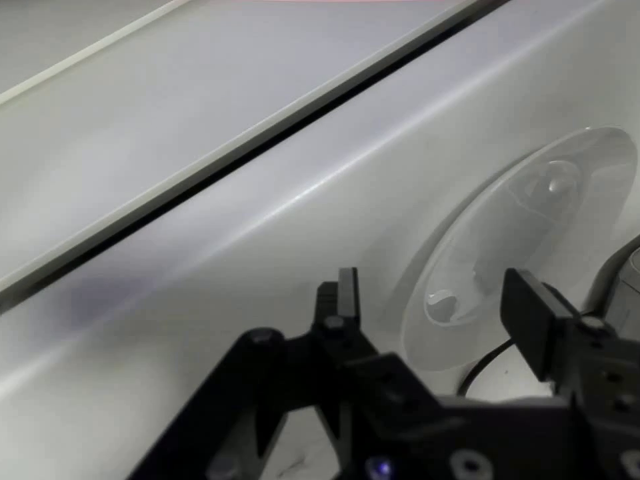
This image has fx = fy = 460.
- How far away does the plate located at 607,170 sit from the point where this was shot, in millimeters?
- 279 millimeters
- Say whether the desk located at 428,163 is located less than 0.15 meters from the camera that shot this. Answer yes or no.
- no
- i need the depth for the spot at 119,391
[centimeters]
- 19.2 centimeters
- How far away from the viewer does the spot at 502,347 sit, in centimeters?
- 40.2 centimeters
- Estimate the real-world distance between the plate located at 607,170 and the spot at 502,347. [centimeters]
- 18.8 centimeters
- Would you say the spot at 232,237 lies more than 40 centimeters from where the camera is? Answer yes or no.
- no
